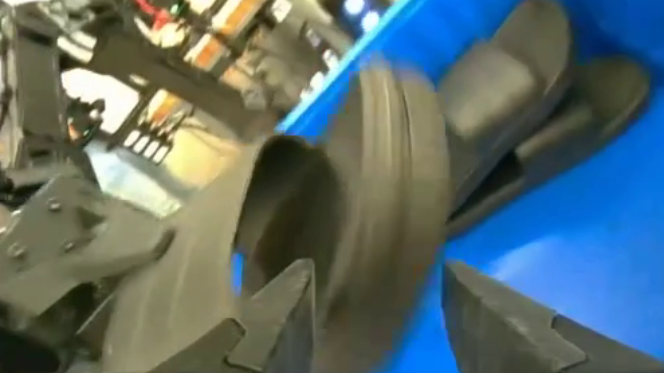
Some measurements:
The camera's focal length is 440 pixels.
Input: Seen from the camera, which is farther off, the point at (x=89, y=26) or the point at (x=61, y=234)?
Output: Probably the point at (x=89, y=26).
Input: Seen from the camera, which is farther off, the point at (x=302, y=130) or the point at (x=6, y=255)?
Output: Probably the point at (x=302, y=130).
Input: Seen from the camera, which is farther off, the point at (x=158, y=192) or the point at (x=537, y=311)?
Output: Probably the point at (x=158, y=192).
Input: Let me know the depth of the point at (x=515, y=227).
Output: Somewhere near 449 mm.
